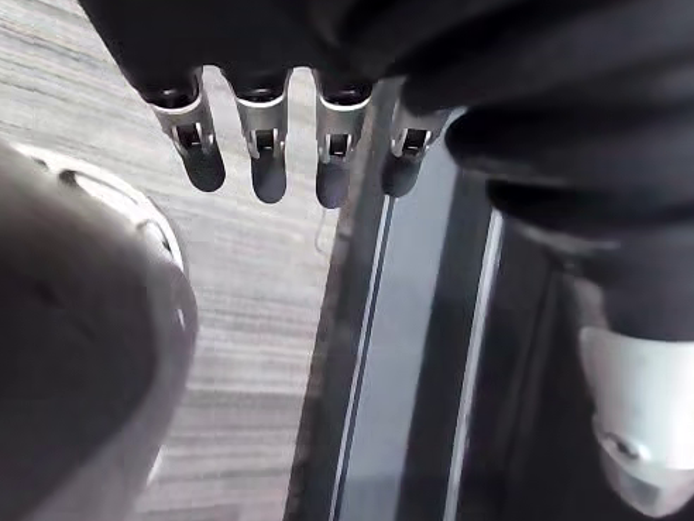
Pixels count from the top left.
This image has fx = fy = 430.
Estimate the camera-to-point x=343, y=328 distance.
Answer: Its depth is about 64.0 cm.
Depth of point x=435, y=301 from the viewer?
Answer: Estimated at 60.0 cm.
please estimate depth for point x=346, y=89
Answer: Roughly 11.8 cm.
